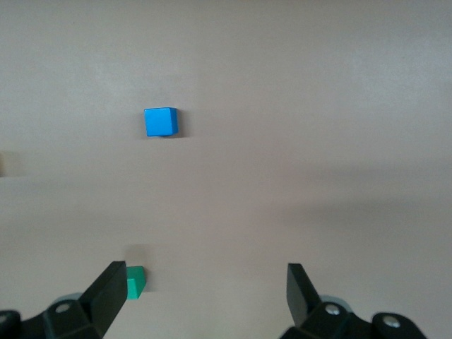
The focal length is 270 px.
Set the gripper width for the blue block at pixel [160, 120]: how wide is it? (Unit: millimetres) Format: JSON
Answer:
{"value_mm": 57}
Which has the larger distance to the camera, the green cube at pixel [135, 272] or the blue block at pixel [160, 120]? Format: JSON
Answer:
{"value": "green cube"}
